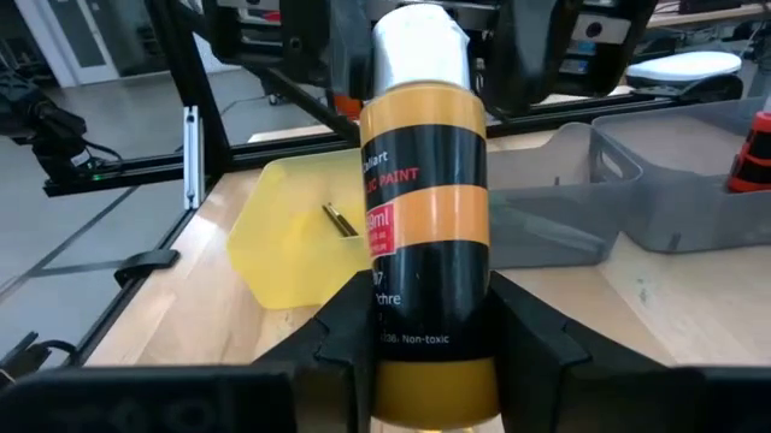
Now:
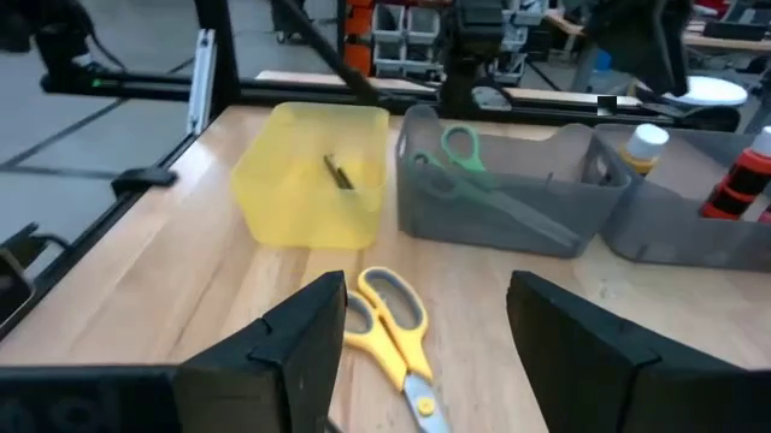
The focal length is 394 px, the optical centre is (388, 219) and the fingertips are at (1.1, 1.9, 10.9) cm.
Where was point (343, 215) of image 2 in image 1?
[349, 264]
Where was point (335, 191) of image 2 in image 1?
[338, 240]
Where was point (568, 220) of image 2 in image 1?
[585, 224]
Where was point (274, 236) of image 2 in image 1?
[281, 299]
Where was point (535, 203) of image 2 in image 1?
[547, 213]
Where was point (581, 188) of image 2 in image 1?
[591, 187]
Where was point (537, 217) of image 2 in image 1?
[553, 226]
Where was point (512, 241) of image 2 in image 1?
[533, 257]
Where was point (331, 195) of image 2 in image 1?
[335, 245]
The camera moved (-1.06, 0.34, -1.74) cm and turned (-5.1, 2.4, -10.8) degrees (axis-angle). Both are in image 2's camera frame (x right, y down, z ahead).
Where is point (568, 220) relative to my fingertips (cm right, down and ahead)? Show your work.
In image 1: (585, 224)
Lens distortion: small
Corrected for the turn = (585, 224) rotated by (5.1, -2.4, 10.8) degrees = (564, 224)
Parallax in x = 564 - 568 = -4 px, too small to triangulate
Estimated depth ≈ 32.9 cm
Right of the camera = (x - centre x) * depth / focal length = (568 - 388) * 32.9 / 394 = 15.0 cm
Down from the camera = (y - centre y) * depth / focal length = (220 - 219) * 32.9 / 394 = 0.1 cm
From the fingertips = (right, down, depth) - fingertips = (15.0, 0.1, 32.9) - (1.1, 1.9, 10.9) = (13.9, -1.8, 22.0) cm
Between the fingers? no
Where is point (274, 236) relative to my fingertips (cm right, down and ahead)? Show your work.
In image 1: (281, 299)
Lens distortion: small
Corrected for the turn = (281, 299) rotated by (5.1, -2.4, 10.8) degrees = (255, 241)
Parallax in x = 255 - 274 = -19 px
Pixels from centre = 255 - 388 = -133 px
Depth = (focal length * move right - pixels from centre * move ahead) / parallax = (394 * (-1.06) - (-133) * (-1.74)) / (-19) = (-417.64 - 231.42) / (-19) = -649.06 / (-19) = 34.2 cm
Right of the camera = (x - centre x) * depth / focal length = (274 - 388) * 34.2 / 394 = -9.9 cm
Down from the camera = (y - centre y) * depth / focal length = (236 - 219) * 34.2 / 394 = 1.5 cm
From the fingertips = (right, down, depth) - fingertips = (-9.9, 1.5, 34.2) - (1.1, 1.9, 10.9) = (-11.0, -0.4, 23.3) cm
Between the fingers? no
